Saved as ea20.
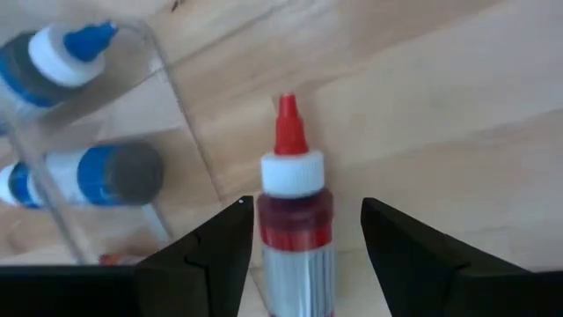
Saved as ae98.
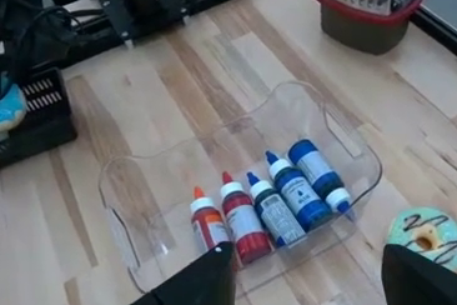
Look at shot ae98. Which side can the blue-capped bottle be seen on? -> Right
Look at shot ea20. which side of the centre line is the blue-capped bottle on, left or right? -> Left
